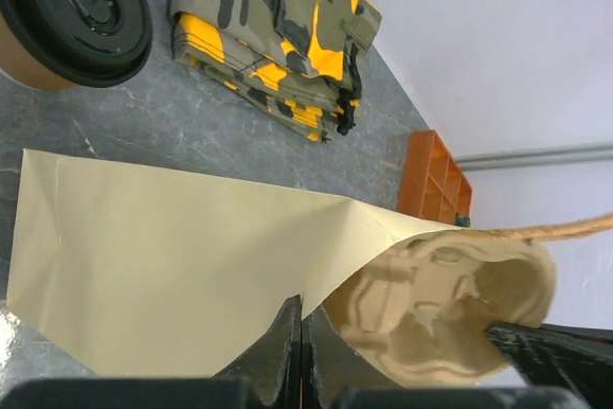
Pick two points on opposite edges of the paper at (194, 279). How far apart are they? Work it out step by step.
Real size ≈ 27.2 cm
Opposite edges: (11, 255), (425, 311)
Size in the image = √((425 - 11)² + (311 - 255)²) = 418 px
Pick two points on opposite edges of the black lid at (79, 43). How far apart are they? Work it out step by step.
Real size ≈ 7.3 cm
Opposite edges: (22, 43), (150, 43)
Size in the image = 150 - 22 = 128 px
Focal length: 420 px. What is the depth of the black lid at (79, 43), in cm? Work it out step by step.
Distance from the camera = focal length × real size / size in the image = 420 × 7.3 / 128 = 24.0 cm
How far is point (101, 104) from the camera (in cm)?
34.4
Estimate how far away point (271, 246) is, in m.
0.158
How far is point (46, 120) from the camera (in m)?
0.313
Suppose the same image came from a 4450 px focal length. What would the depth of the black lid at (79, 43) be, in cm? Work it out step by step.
Distance from the camera = focal length × real size / size in the image = 4450 × 7.3 / 128 = 253.8 cm
